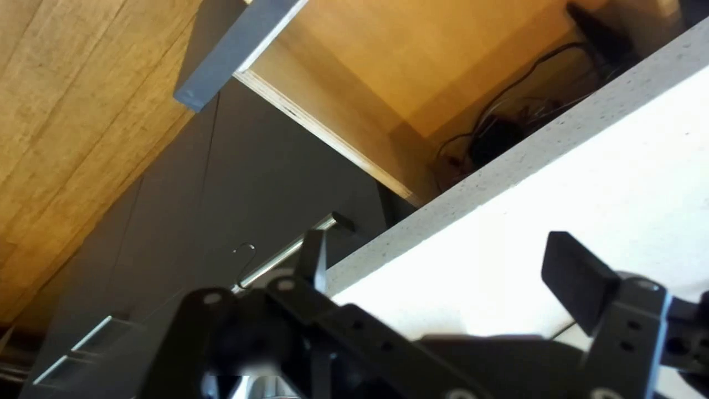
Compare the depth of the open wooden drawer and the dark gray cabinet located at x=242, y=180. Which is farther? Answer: dark gray cabinet
